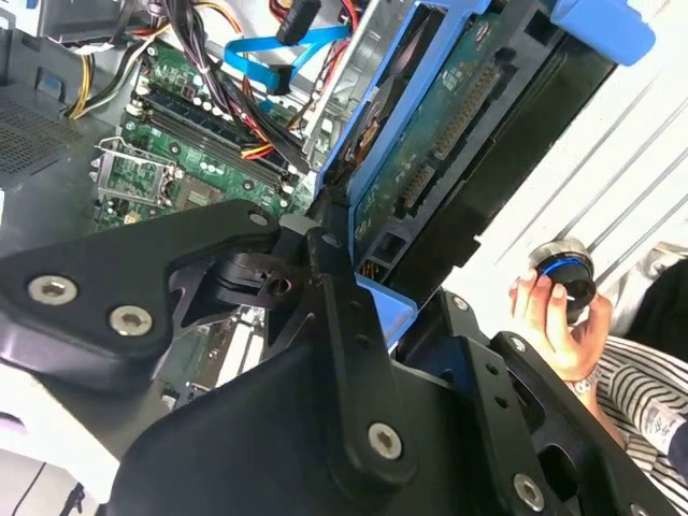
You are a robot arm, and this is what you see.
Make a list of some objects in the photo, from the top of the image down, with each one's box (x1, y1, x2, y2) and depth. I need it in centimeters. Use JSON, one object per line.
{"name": "blue flat cable", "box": [550, 0, 656, 66], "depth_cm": 8.6}
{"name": "black wire bundle", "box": [162, 0, 307, 171], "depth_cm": 28.4}
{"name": "blue flat cable", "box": [224, 26, 350, 90], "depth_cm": 27.0}
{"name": "black wire bundle", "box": [85, 41, 145, 109], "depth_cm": 35.3}
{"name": "green computer motherboard", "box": [96, 43, 313, 231], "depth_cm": 40.3}

